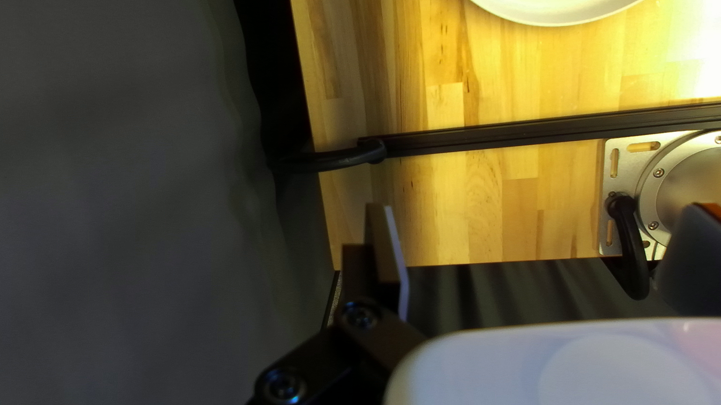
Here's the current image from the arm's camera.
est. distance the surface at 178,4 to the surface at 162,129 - 130 millimeters
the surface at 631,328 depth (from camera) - 80 millimeters
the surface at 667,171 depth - 484 millimeters
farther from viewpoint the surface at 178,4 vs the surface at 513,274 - the surface at 513,274
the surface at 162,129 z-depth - 414 millimeters
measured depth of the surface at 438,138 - 504 millimeters
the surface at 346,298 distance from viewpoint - 109 millimeters
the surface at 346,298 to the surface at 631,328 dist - 54 millimeters
